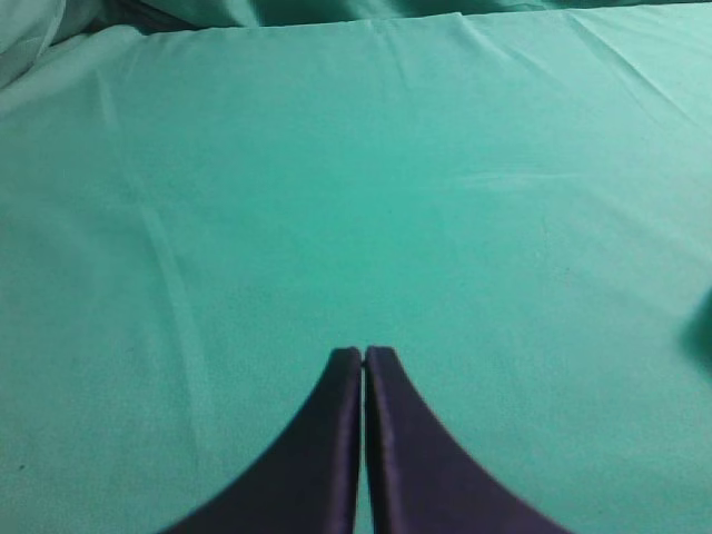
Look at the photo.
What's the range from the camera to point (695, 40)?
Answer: 549 mm
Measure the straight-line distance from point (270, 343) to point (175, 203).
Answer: 144 mm
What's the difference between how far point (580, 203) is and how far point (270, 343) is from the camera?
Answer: 77 mm
